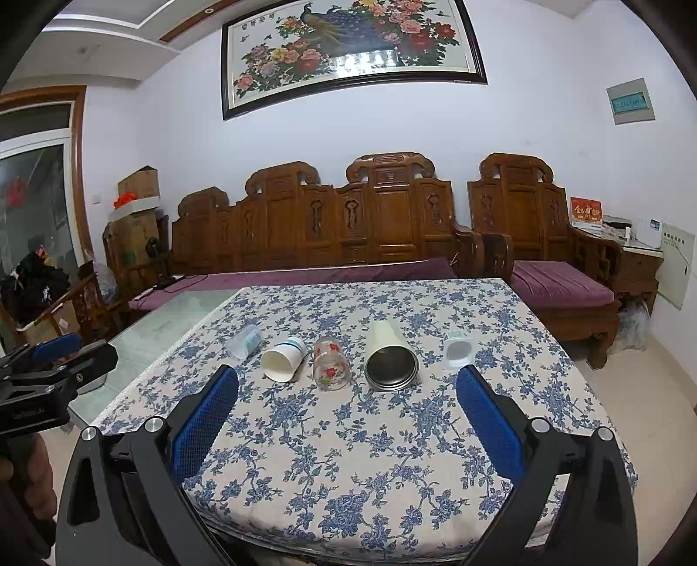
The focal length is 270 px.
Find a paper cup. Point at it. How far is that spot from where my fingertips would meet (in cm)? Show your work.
Where the fingertips would meet: at (349, 367), depth ≈ 12.9 cm
Paper cup: at (282, 358), depth ≈ 47.2 cm
Forward = object depth - fingertip depth = 47.2 - 12.9 = 34.3 cm
Right of the fingertips ≈ -12.0 cm
Down from the fingertips ≈ 8.2 cm
Distance = sqrt(forward^2 + right^2 + down^2) = sqrt(34.3^2 + (-12.0)^2 + 8.2^2) = 37.3 cm
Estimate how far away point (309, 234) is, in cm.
162.5
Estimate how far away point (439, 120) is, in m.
1.298
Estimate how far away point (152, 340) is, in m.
0.690
